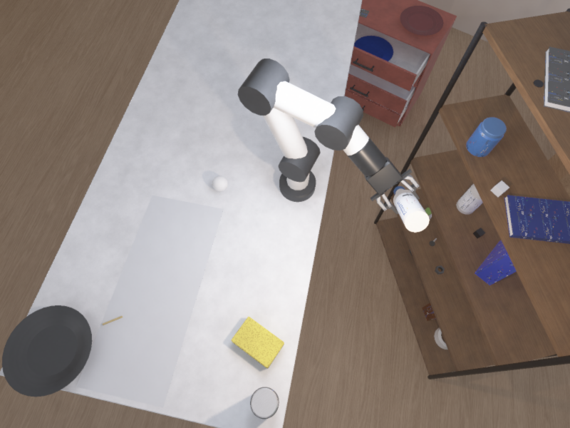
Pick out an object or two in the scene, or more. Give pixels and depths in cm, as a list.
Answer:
- jar (264,402): 80.1 cm
- plate (47,351): 97.0 cm
- sponge (258,342): 96.1 cm
- bottle (410,210): 91.0 cm

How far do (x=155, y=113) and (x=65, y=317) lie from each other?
2.222 feet

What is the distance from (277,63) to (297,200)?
416mm

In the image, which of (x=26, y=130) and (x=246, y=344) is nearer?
(x=246, y=344)

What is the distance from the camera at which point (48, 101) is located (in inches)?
95.17

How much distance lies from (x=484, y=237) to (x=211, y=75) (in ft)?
3.681

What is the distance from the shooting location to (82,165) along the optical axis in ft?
7.302

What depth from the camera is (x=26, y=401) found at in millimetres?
1710

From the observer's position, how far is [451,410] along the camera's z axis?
1.714m

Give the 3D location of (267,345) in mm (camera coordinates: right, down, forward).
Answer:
(-43, 323, 958)

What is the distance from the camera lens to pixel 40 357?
3.160 feet

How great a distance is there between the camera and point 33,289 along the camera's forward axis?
6.298 ft

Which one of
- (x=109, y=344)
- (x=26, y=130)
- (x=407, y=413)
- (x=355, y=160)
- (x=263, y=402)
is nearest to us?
(x=263, y=402)

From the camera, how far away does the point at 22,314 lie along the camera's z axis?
1870mm

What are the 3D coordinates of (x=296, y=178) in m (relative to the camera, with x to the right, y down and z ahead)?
(0.032, -0.095, 1.044)

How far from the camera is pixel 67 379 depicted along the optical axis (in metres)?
0.930

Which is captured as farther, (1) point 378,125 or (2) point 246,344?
(1) point 378,125

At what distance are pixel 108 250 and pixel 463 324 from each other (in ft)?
4.389
